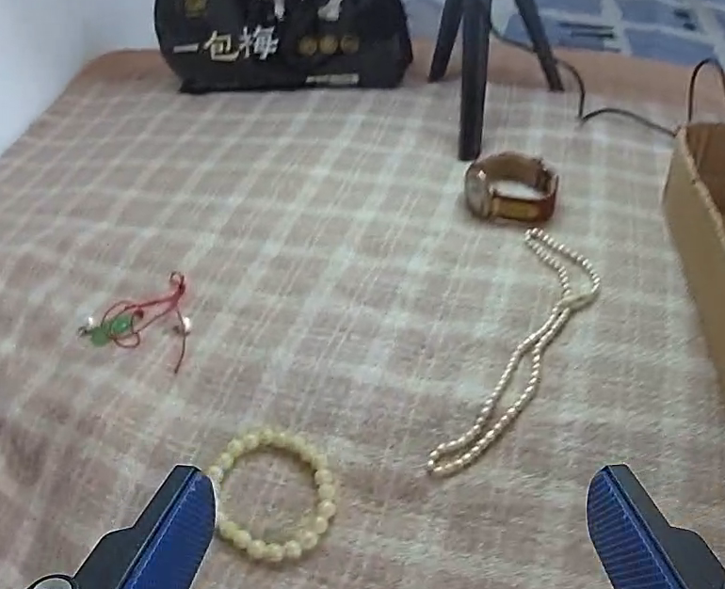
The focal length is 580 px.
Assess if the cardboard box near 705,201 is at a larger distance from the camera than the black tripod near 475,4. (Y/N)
N.
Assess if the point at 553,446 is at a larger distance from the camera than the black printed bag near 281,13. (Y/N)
N.
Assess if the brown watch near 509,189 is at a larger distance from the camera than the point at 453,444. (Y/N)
Y.
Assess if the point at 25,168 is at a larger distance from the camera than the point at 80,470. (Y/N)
Y.
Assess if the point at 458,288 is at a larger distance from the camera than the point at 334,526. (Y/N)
Y.
